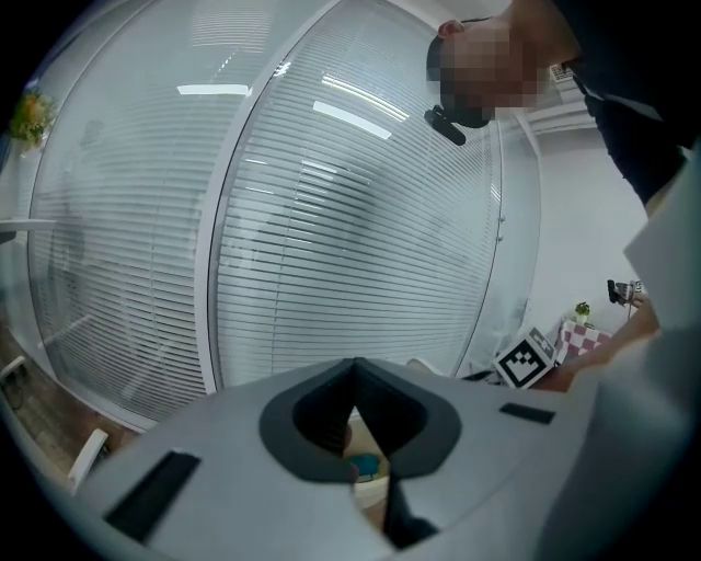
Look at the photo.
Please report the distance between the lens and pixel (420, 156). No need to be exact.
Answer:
15 inches from the camera.
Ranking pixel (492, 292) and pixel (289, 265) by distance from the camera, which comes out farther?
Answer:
I think pixel (492, 292).
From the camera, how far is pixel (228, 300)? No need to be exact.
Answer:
The depth is 12 inches.
